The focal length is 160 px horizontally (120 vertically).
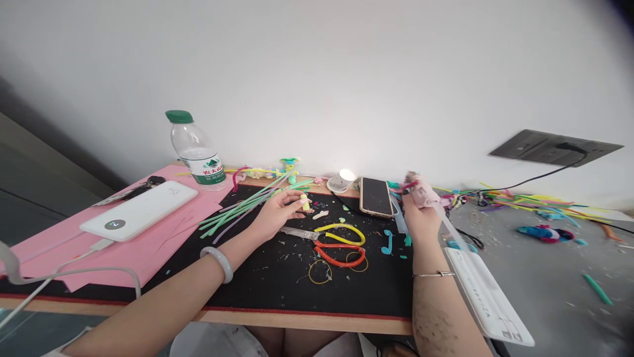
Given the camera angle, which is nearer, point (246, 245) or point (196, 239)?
point (246, 245)

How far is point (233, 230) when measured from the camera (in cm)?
31.0

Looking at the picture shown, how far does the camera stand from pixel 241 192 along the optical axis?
39.3 cm

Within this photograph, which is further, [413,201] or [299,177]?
[299,177]

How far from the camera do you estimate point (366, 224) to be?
37.2 centimetres

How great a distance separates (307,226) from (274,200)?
11.5cm

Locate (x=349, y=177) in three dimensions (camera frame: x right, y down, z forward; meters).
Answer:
(0.085, -0.005, 0.405)

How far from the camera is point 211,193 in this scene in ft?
1.24

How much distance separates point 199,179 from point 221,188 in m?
0.06

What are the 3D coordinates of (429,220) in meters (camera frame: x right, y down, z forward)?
(0.200, 0.098, 0.279)

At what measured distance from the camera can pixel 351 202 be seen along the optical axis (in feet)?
1.37

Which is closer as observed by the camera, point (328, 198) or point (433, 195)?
point (433, 195)

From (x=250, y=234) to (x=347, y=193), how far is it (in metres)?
0.29

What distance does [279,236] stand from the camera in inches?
12.24

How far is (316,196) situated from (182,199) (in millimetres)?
296

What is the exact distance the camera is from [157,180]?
1.200 feet

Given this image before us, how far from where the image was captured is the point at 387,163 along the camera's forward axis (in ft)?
1.93

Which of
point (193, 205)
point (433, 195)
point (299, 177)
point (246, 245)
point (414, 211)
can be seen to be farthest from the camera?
point (299, 177)

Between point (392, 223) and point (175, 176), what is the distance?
57.3 cm

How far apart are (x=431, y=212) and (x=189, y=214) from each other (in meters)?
0.48

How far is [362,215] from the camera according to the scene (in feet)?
1.29

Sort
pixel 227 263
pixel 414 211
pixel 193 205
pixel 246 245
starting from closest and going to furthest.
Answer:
pixel 227 263, pixel 246 245, pixel 414 211, pixel 193 205

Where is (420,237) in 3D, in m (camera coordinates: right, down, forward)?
(0.180, 0.134, 0.271)
